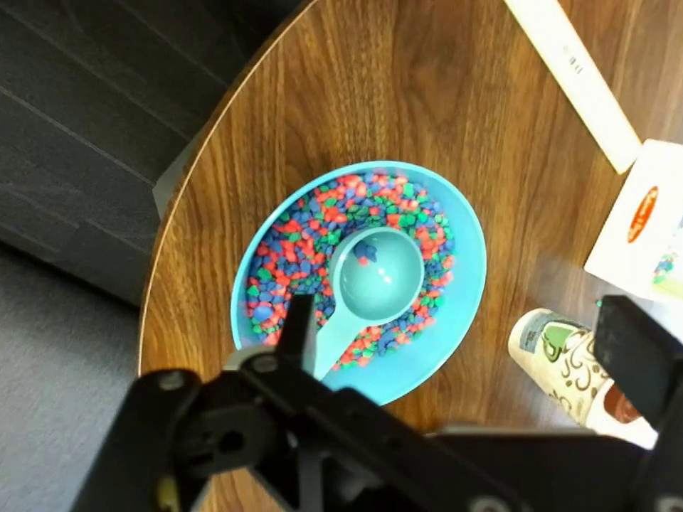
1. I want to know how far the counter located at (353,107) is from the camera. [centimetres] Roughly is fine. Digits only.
35
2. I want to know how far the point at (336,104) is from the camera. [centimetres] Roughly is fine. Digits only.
34
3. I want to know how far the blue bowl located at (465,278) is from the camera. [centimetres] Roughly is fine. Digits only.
37
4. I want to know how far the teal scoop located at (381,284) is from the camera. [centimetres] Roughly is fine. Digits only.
35
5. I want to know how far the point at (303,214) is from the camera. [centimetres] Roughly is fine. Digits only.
32
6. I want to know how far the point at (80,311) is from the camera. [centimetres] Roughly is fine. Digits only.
109
